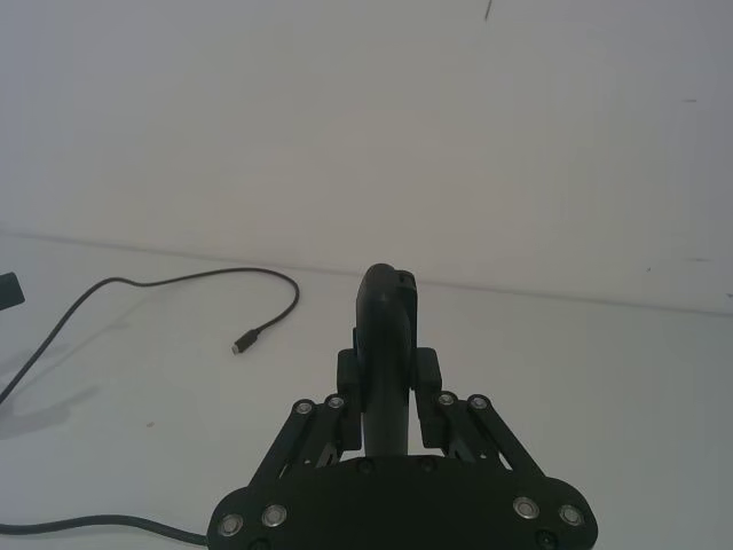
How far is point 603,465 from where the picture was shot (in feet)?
1.174

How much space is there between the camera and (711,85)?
458mm

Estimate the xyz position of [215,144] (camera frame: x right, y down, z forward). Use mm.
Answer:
(-208, -177, 612)

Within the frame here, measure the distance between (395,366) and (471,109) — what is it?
0.437m

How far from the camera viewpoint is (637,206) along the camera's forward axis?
0.529 metres

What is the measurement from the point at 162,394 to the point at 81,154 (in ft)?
1.492

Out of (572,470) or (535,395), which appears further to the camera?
(535,395)

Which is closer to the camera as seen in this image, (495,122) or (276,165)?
(495,122)

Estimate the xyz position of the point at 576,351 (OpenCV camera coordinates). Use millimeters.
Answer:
(225, 83, 486)

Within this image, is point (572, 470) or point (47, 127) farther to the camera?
point (47, 127)

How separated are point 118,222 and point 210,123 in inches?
9.69

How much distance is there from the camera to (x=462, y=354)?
1.561 feet

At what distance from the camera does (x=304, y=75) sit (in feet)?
1.782

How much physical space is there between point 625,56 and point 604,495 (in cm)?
42.2

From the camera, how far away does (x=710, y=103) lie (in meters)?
0.466

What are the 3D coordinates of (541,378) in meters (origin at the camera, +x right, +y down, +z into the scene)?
(0.171, 0.103, 0.445)

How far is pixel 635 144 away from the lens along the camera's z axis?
0.499 meters

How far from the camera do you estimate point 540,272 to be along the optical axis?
1.938ft

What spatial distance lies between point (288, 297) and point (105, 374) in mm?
214

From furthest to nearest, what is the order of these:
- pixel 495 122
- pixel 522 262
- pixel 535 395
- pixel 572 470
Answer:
pixel 522 262
pixel 495 122
pixel 535 395
pixel 572 470

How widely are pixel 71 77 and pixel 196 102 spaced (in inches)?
7.39

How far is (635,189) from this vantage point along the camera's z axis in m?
0.520

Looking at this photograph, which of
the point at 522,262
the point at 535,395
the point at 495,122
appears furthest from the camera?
the point at 522,262
